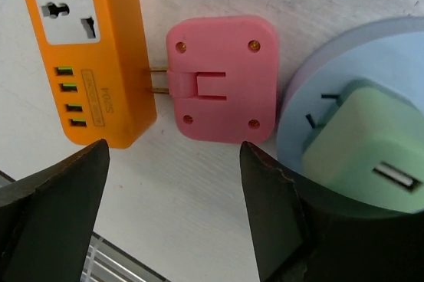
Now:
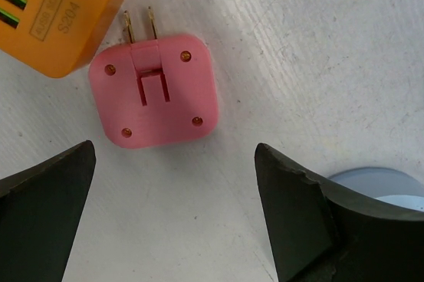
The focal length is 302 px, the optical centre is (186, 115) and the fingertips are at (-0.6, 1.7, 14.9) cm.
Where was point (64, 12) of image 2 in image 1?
[103, 98]
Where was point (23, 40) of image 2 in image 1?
[93, 131]
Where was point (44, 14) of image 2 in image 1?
[94, 107]
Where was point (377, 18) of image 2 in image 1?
out of view
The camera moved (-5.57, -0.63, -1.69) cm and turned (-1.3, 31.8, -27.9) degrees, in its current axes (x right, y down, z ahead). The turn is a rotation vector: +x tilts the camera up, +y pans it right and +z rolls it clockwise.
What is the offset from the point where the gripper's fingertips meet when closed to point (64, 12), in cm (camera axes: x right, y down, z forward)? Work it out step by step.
In image 1: (103, 98)
Lens distortion: small
With the camera's turn undone = (103, 98) rotated by (1.3, -31.8, 27.9) degrees = (-99, -20)
Shift in x = -99 - 64 = -163 px
Pixels from centre = -99 - 186 = -285 px
Depth = (focal length * move right - pixels from centre * move ahead) / shift = (302 * (-5.57) - (-285) * (-1.69)) / (-163) = (-1682.14 - 481.65) / (-163) = -2163.79 / (-163) = 13.3 cm
Right of the camera = (x - centre x) * depth / focal length = (64 - 186) * 13.3 / 302 = -5.4 cm
Down from the camera = (y - centre y) * depth / focal length = (12 - 115) * 13.3 / 302 = -4.5 cm
From the fingertips = (right, down, depth) - fingertips = (-5.4, -4.5, 13.3) - (-0.6, 1.7, 14.9) = (-4.8, -6.2, -1.6) cm
Is that point where the fingertips would close? no
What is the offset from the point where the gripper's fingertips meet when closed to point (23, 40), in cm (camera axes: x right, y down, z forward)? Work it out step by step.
In image 1: (93, 131)
Lens distortion: small
With the camera's turn undone = (93, 131) rotated by (1.3, -31.8, 27.9) degrees = (-143, 11)
Shift in x = -143 - 23 = -166 px
Pixels from centre = -143 - 186 = -329 px
Depth = (focal length * move right - pixels from centre * move ahead) / shift = (302 * (-5.57) - (-329) * (-1.69)) / (-166) = (-1682.14 - 556.01) / (-166) = -2238.15 / (-166) = 13.5 cm
Right of the camera = (x - centre x) * depth / focal length = (23 - 186) * 13.5 / 302 = -7.3 cm
Down from the camera = (y - centre y) * depth / focal length = (40 - 115) * 13.5 / 302 = -3.4 cm
From the fingertips = (right, down, depth) - fingertips = (-7.3, -3.4, 13.5) - (-0.6, 1.7, 14.9) = (-6.7, -5.1, -1.4) cm
Is that point where the fingertips would close? no
